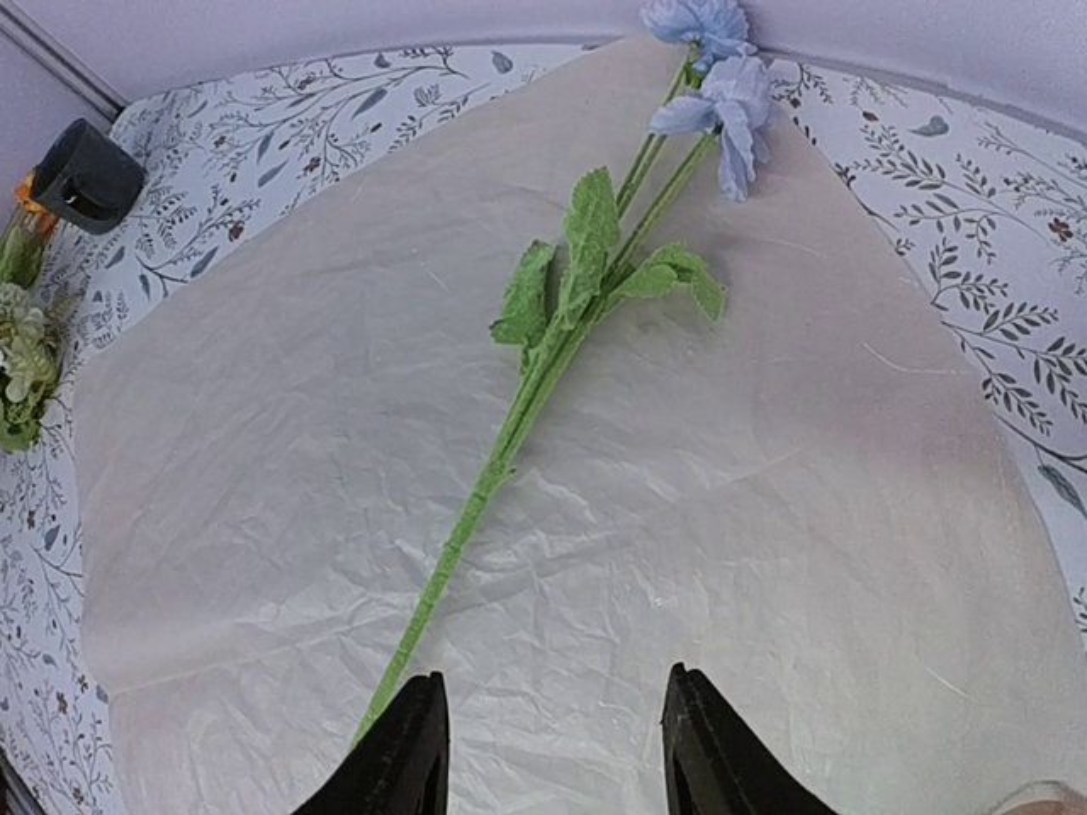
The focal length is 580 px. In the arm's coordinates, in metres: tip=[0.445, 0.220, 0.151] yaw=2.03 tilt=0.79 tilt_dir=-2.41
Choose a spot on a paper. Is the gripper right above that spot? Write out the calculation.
Paper: at (771, 500)
Spot straight below the gripper: (643, 635)
Offset right in the picture: about 0.056 m
Offset up in the picture: about 0.052 m
Picture right, in the arm's axes = (cos(yaw), sin(yaw)) = (cos(2.03), sin(2.03)) = (-0.443, 0.896)
Picture up, in the arm's axes = (-sin(yaw), cos(yaw)) = (-0.896, -0.443)
Move = offset right * picture right + offset up * picture up = 0.056 * (-0.443, 0.896) + 0.052 * (-0.896, -0.443) = (-0.071, 0.027) m
New position = tip + move = (0.445, 0.220) + (-0.071, 0.027) = (0.374, 0.247) m
Length of the move = sqrt((-0.071)^2 + 0.027^2) = 0.076 m
Lined up (within 0.02 m)? 0.076 >= 0.02, so no
